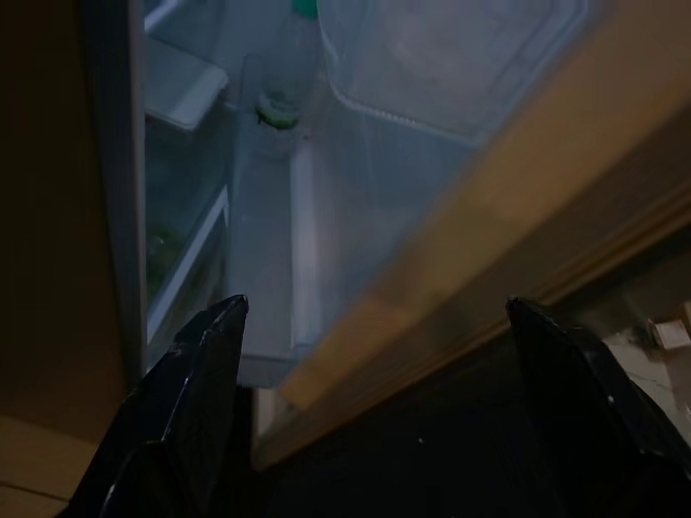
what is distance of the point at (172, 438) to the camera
6.8 cm
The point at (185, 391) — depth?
7.3 cm
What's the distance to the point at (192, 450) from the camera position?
6.9 cm
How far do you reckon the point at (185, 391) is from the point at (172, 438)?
0.8 cm
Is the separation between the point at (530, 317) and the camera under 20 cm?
yes
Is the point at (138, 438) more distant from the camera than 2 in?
yes
